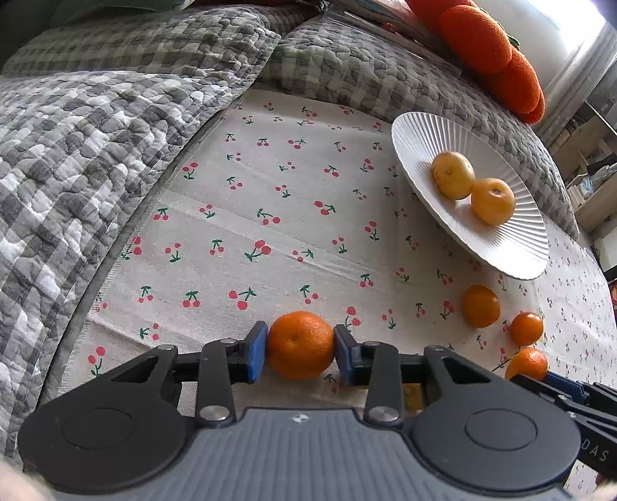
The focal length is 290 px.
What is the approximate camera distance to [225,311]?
167 mm

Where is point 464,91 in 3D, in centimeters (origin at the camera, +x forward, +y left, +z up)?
(31.4, -24.3, 25.4)

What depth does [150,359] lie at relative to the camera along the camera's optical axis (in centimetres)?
8.3

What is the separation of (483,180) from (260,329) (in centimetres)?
26.2

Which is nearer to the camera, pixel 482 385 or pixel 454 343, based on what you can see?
pixel 482 385

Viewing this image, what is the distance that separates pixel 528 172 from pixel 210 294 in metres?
0.444

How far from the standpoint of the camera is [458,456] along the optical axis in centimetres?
4.2

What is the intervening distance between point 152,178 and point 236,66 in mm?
165

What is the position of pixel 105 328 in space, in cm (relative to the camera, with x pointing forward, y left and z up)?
(14.0, 11.6, -3.9)

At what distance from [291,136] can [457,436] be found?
0.865ft

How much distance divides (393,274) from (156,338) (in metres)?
0.168

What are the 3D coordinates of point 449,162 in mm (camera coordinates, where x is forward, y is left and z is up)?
(234, -142, 96)

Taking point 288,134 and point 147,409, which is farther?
point 288,134

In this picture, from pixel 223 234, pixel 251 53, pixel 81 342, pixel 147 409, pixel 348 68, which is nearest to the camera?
pixel 147 409

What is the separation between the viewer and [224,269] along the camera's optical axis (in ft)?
0.590

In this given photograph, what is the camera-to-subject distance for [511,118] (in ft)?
1.102

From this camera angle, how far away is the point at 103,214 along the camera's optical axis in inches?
5.67

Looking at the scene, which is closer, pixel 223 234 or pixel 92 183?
pixel 92 183

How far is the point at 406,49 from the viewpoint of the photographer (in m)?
0.336

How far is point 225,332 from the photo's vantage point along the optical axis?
16.1 centimetres

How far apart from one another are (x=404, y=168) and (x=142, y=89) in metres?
0.220

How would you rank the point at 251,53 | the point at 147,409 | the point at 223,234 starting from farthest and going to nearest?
the point at 251,53 → the point at 223,234 → the point at 147,409

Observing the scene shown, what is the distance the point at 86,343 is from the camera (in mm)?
132
